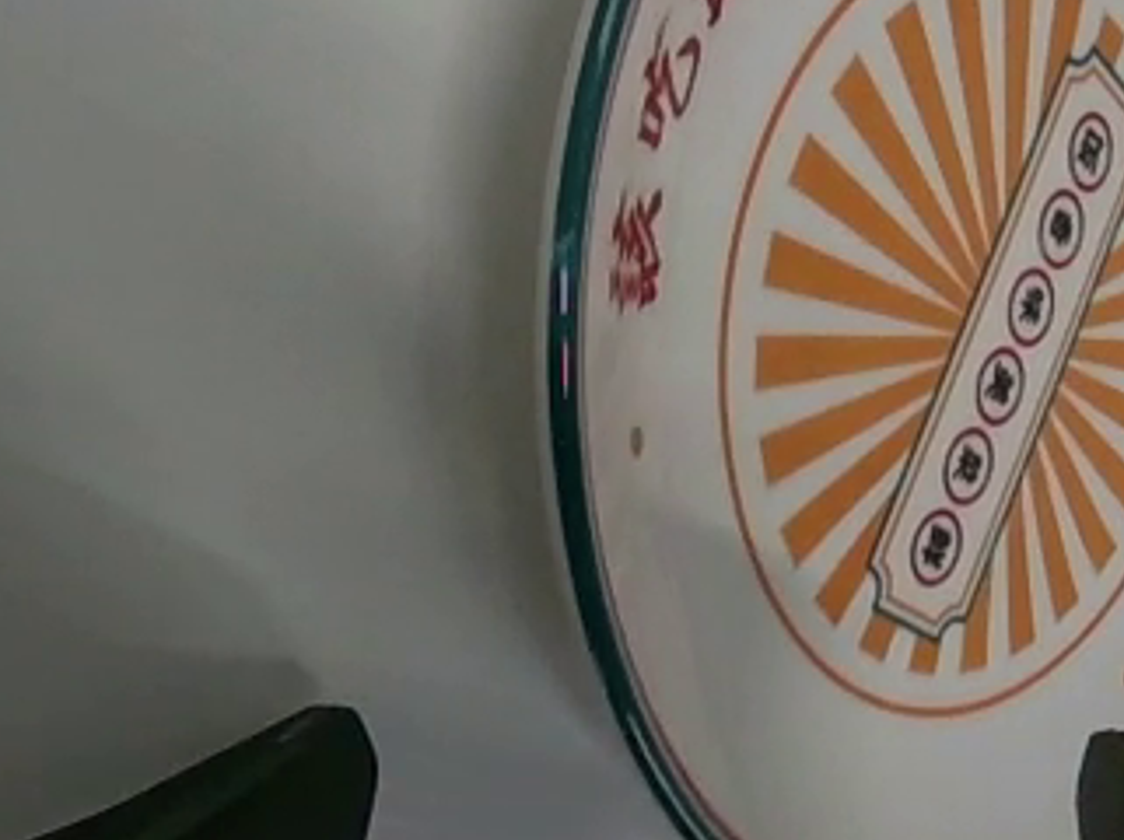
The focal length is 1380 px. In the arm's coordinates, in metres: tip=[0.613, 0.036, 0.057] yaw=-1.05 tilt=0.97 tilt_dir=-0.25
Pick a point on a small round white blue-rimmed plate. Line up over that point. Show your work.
Small round white blue-rimmed plate: at (975, 169)
Spot straight below the gripper: (631, 716)
Offset right in the picture ≈ 0.083 m
Offset up in the picture ≈ 0.064 m
Picture right, in the arm's axes = (cos(yaw), sin(yaw)) = (cos(-1.05), sin(-1.05)) = (0.498, -0.867)
Picture up, in the arm's axes = (-sin(yaw), cos(yaw)) = (0.867, 0.498)
Move = offset right × picture right + offset up × picture up = 0.083 × (0.498, -0.867) + 0.064 × (0.867, 0.498) = (0.097, -0.040) m
Target = tip + move = (0.613, 0.036) + (0.097, -0.040) = (0.710, -0.004) m
Distance to move = √(0.097² + (-0.040)²) = 0.105 m
Lined up before the move (within 0.02 m)? 0.105 ≥ 0.02, so no
